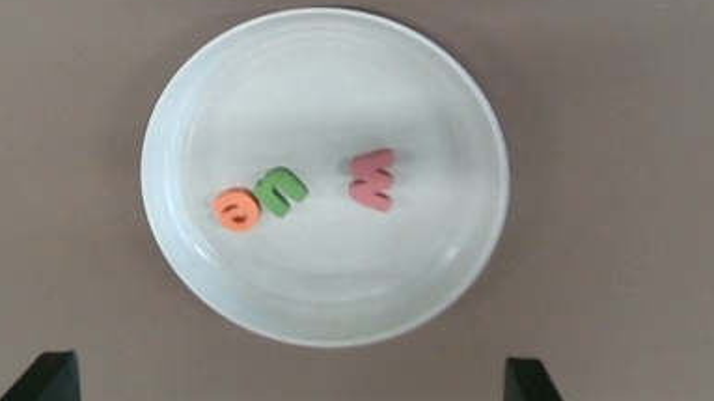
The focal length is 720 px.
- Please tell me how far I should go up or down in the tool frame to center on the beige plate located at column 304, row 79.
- 4.9 cm up
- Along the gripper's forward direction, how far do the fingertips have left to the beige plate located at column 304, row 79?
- approximately 24.1 cm
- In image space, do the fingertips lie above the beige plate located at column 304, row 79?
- no
